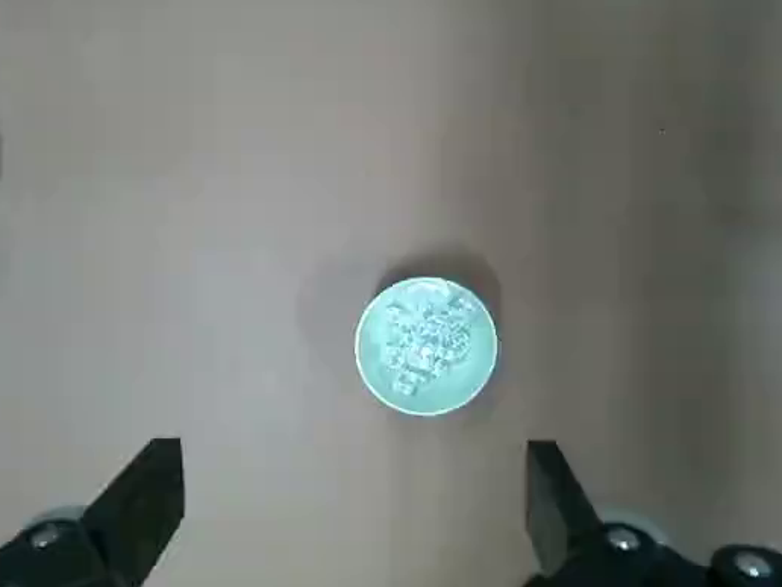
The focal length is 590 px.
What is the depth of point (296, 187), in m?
0.590
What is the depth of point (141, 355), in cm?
60.9
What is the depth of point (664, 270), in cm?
60.1
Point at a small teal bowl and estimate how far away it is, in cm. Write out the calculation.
Position in the image: (449, 393)
Edges: (355, 347), (497, 347)
Apparent span = 497 - 355 = 142 px
True span ≈ 13.8 cm
Depth = focal length × true span / apparent span = 590 × 13.8 / 142 = 57.3 cm
